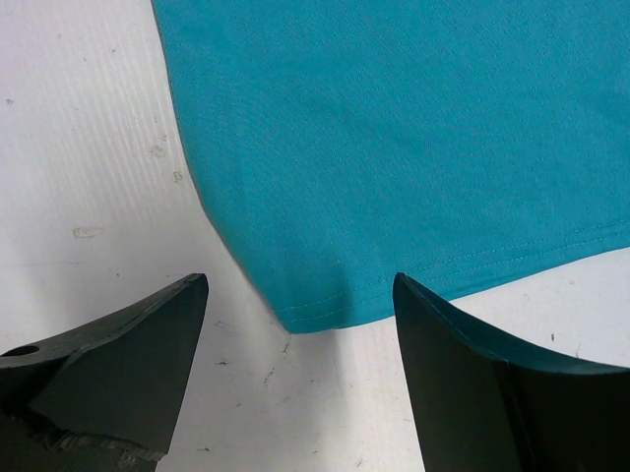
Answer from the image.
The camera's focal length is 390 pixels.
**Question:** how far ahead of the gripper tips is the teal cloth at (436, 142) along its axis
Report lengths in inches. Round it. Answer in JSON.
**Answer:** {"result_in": 4}

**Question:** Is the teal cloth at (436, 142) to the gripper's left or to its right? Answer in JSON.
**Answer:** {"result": "right"}

